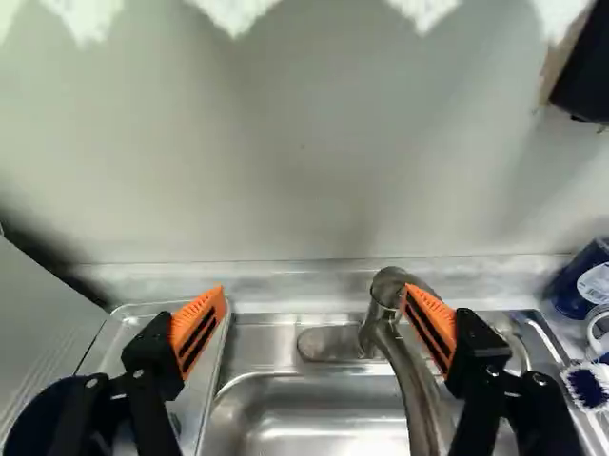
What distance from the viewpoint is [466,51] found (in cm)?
19.4

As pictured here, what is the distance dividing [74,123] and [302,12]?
25.9 centimetres

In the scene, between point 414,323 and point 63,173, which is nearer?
point 414,323

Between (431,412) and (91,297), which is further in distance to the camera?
(91,297)

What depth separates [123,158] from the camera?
0.872 feet

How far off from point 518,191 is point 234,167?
36.9 centimetres

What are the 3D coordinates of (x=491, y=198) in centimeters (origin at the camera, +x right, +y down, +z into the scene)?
(24.2, -5.3, 30.6)

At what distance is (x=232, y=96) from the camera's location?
0.219m

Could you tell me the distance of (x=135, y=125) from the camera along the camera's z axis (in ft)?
0.784

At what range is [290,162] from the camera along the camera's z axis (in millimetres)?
270

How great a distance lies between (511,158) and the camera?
0.264 meters

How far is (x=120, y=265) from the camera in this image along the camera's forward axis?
1.345ft

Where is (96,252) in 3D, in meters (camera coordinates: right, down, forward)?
(-0.376, 0.026, 0.390)

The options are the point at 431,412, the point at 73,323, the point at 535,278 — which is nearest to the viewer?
the point at 431,412

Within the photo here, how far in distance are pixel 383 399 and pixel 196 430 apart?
31.8 cm

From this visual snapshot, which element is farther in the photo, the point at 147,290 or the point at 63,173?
the point at 147,290

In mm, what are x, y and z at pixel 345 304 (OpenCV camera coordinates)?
(63, 130, 438)

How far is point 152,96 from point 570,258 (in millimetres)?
638

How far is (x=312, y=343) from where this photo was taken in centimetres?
39.0

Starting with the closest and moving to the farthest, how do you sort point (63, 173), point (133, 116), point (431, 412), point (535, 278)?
point (431, 412), point (133, 116), point (63, 173), point (535, 278)

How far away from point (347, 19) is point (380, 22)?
26 millimetres

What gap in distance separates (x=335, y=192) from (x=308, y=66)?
13.9cm

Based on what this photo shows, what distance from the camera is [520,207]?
31.8cm
